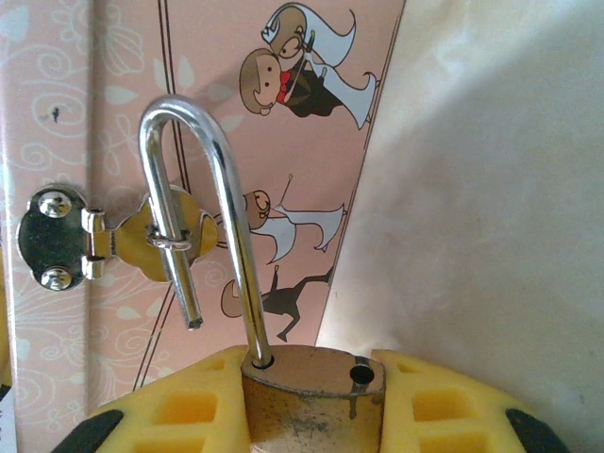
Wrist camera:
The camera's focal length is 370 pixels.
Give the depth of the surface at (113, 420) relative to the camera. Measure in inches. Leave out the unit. 2.3
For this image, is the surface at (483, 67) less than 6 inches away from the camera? yes
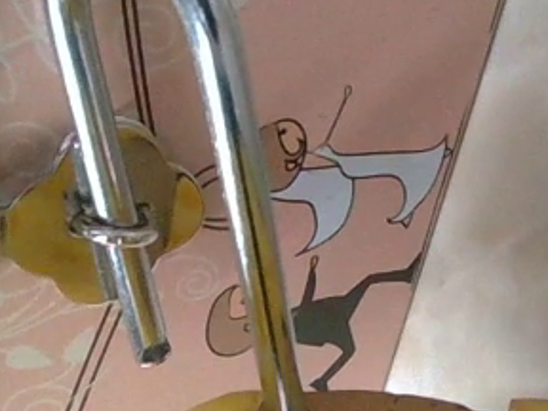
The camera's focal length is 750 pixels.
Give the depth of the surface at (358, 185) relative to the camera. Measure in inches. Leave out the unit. 4.4
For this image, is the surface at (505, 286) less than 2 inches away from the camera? no
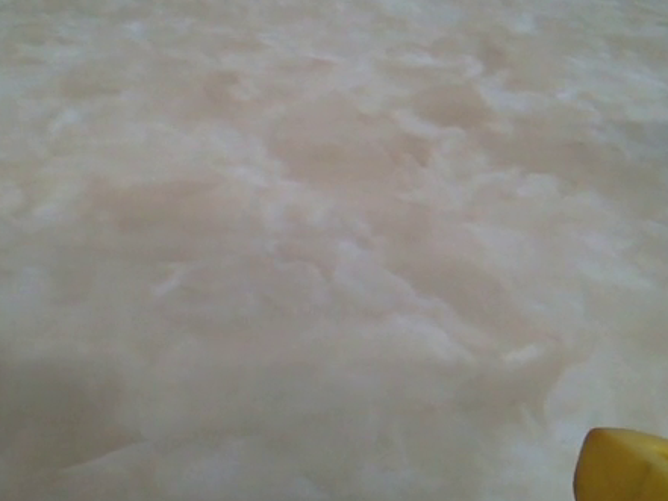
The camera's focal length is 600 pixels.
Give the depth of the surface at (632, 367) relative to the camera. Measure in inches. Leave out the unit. 7.9
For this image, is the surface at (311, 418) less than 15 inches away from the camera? yes
